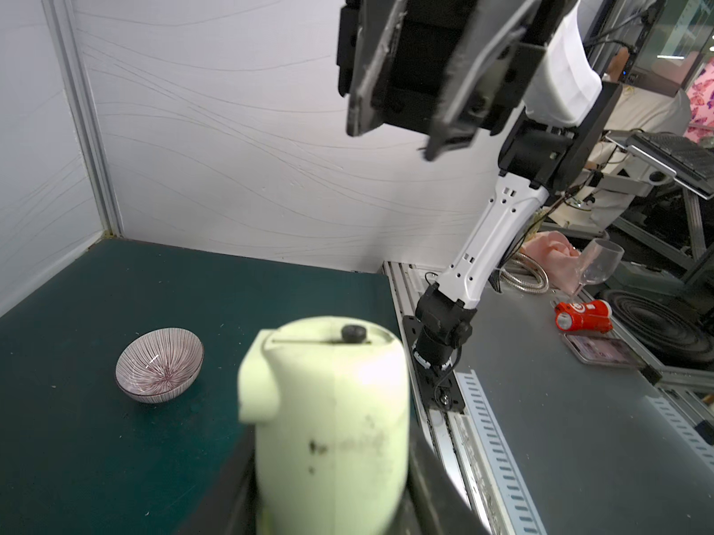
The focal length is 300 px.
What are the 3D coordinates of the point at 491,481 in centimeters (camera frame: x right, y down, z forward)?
(18.0, 27.3, 43.9)

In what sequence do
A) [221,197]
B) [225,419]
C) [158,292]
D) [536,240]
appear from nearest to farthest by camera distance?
1. [225,419]
2. [158,292]
3. [221,197]
4. [536,240]

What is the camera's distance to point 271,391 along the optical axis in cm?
6.6

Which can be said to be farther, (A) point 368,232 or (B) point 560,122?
(A) point 368,232

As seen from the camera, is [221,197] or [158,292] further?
[221,197]

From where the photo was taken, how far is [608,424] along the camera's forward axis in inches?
22.05

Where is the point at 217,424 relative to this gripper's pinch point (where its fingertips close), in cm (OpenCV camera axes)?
(-18.9, 15.9, 31.6)

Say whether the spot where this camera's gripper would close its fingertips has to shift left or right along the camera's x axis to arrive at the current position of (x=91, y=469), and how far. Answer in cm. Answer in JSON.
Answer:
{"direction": "left", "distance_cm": 31.1}

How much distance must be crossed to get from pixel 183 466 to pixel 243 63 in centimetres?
65.2

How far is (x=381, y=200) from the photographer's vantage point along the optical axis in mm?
742

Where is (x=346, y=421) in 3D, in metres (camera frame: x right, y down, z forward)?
(-0.003, 0.031, 0.065)

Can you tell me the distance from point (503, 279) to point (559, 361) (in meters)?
0.262

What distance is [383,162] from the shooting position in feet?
2.272

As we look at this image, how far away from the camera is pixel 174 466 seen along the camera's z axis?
0.362 m

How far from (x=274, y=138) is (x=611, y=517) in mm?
806

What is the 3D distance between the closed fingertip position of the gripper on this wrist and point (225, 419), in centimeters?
40.1

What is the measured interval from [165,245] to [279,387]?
80.0 centimetres

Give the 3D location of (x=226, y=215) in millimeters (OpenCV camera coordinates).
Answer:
(-340, -128, 741)

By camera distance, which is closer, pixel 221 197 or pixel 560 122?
pixel 560 122

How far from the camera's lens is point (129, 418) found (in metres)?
0.389

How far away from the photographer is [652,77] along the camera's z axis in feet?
1.906

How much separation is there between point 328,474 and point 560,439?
0.593m

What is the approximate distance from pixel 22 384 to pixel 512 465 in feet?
2.335

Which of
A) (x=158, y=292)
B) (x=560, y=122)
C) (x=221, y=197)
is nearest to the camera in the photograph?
(x=560, y=122)

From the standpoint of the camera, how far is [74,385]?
40.3cm

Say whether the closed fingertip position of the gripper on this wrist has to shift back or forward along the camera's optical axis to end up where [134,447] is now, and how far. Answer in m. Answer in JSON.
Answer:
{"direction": "forward", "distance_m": 0.269}

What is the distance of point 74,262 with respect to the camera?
59.4 cm
